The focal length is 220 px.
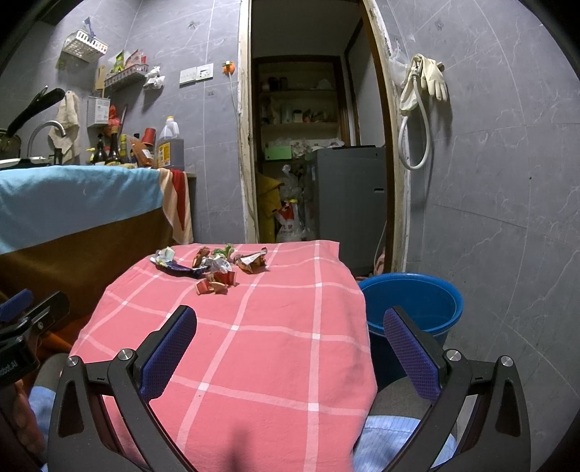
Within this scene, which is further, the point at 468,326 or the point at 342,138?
the point at 342,138

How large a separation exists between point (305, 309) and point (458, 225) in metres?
0.764

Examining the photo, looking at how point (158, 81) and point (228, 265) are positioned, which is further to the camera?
point (158, 81)

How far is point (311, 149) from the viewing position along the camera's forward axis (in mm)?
1985

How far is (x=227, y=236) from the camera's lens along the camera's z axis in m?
0.960

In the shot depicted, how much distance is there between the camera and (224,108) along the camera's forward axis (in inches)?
32.07

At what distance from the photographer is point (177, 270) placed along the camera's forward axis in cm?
42.7

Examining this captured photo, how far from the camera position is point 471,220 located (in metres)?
0.599

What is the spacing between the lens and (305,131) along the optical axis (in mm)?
2017

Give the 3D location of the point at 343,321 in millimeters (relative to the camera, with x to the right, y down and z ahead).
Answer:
(73, 105, 275)

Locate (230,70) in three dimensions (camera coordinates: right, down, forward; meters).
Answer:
(-0.257, -0.763, 0.754)

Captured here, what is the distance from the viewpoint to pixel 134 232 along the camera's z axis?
468 mm

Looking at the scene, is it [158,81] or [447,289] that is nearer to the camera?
[447,289]

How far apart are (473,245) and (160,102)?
145.7cm

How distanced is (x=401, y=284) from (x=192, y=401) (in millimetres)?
538

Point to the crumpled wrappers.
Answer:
(214, 269)

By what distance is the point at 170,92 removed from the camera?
772mm

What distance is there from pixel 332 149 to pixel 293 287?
1.073 m
